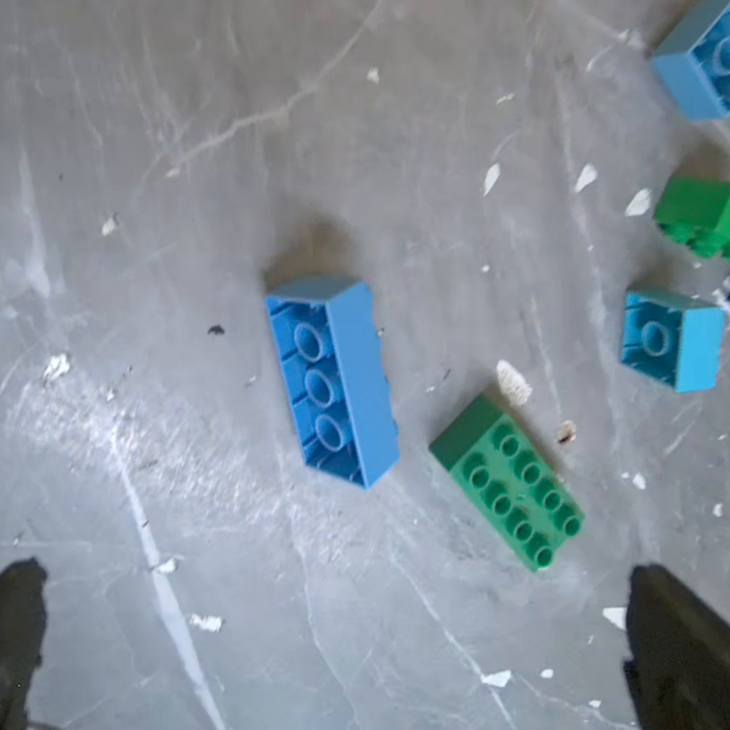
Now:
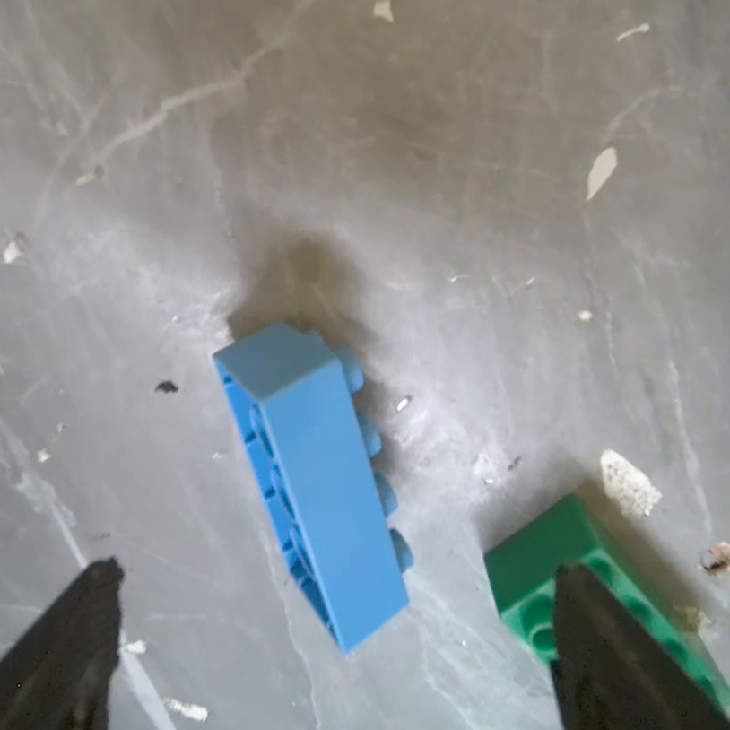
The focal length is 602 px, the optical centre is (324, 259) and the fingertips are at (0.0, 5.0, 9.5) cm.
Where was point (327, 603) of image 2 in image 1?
[360, 462]
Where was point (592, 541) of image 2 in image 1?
[500, 412]
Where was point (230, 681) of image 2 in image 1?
[242, 587]
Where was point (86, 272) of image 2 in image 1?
[165, 241]
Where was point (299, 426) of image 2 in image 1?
[344, 324]
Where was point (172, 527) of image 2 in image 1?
[210, 448]
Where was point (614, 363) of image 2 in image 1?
[502, 300]
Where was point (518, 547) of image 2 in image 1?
[452, 434]
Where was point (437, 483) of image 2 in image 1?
[401, 392]
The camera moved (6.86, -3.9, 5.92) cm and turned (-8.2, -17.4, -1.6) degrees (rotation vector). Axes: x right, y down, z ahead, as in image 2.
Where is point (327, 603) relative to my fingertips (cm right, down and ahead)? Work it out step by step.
Match in image 1: (360, 462)
Lens distortion: small
Corrected for the turn = (360, 462) rotated by (8.2, 17.4, 1.6) degrees = (543, 383)
Disparity in y = 383 - 603 = -220 px
Pixels from centre = 383 - 259 = 124 px
Depth = (focal length × move down - pixels from centre × move ahead) / disparity = (602 × (-3.9) - 124 × 5.92) / (-220) = (-2347.8 - 734.08) / (-220) = -3081.88 / (-220) = 14.0 cm
Right of the camera ≈ 0.1 cm
Down from the camera ≈ 7.5 cm
From the fingertips = (right, down, depth) - fingertips = (0.1, 7.5, 14.0) - (0.0, 5.0, 9.5) = (0.1, 2.5, 4.5) cm
Is that point where the fingertips would close? no
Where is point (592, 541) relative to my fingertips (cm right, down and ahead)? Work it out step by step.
Match in image 1: (500, 412)
Lens distortion: small
Corrected for the turn = (500, 412) rotated by (8.2, 17.4, 1.6) degrees = (713, 346)
Disparity in y = 346 - 541 = -195 px
Pixels from centre = 346 - 259 = 87 px
Depth = (focal length × move down - pixels from centre × move ahead) / disparity = (602 × (-3.9) - 87 × 5.92) / (-195) = (-2347.8 - 515.04) / (-195) = -2862.84 / (-195) = 14.7 cm
Right of the camera ≈ 6.5 cm
Down from the camera ≈ 6.5 cm
From the fingertips = (right, down, depth) - fingertips = (6.5, 6.5, 14.7) - (0.0, 5.0, 9.5) = (6.5, 1.5, 5.2) cm
Is that point where the fingertips would close? no
